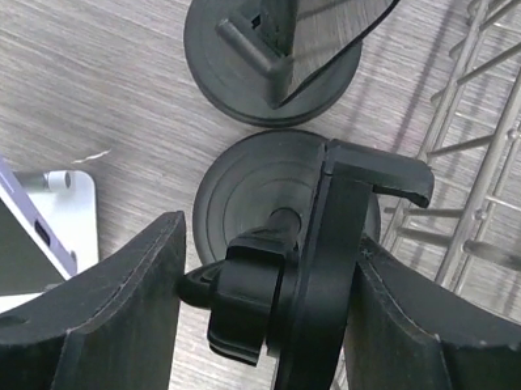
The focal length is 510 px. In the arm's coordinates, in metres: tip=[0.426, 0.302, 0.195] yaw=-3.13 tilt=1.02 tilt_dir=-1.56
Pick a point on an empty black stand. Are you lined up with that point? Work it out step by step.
Empty black stand: pixel (305, 289)
Going straight down, the gripper lands at: (259, 232)
Gap right in the picture ~ 0.010 m
Gap up in the picture ~ -0.012 m
Picture right, in the arm's axes = (cos(yaw), sin(yaw)) = (cos(-3.13), sin(-3.13)) = (-1.000, -0.012)
Picture up, in the arm's axes = (-sin(yaw), cos(yaw)) = (0.012, -1.000)
Move = gap right * picture right + gap up * picture up = 0.010 * (-1.000, -0.012) + (-0.012) * (0.012, -1.000) = (-0.010, 0.012) m
Target = tip + move = (0.426, 0.302) + (-0.010, 0.012) = (0.416, 0.314) m
Length of the move = sqrt((-0.010)**2 + 0.012**2) = 0.016 m
Lined up (within 0.02 m)? 0.016 < 0.02, so yes
